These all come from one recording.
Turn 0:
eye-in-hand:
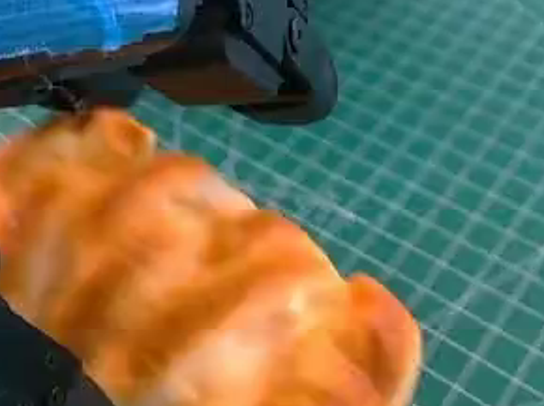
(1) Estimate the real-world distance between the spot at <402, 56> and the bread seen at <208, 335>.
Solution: 150 millimeters
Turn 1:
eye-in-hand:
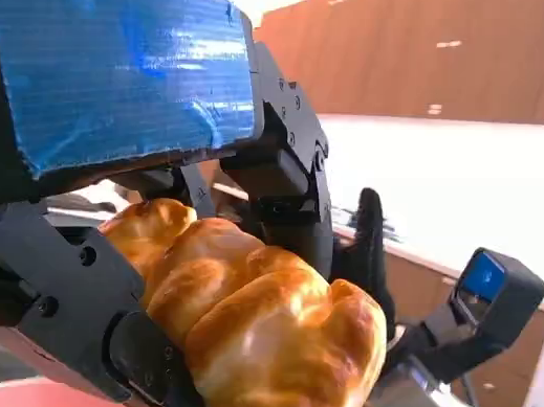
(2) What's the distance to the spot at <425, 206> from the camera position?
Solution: 2055 millimeters
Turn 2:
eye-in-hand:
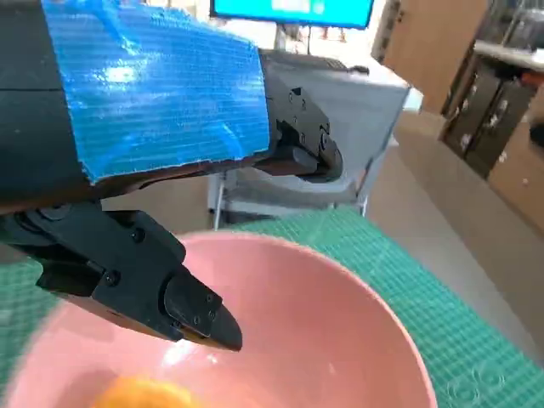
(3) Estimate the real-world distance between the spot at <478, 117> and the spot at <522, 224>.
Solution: 1088 millimeters
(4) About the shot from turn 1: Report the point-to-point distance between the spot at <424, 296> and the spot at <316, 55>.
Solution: 1726 millimeters
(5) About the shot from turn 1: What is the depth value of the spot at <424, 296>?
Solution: 1849 millimeters
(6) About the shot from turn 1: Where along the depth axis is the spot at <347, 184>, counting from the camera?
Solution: 2501 millimeters
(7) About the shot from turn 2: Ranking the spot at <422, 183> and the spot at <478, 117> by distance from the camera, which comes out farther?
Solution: the spot at <478, 117>
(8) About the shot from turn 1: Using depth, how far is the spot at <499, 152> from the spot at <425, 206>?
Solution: 410 millimeters
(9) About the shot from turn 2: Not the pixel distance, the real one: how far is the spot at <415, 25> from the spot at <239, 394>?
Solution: 4219 millimeters
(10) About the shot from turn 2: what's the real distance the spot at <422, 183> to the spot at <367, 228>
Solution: 2185 millimeters
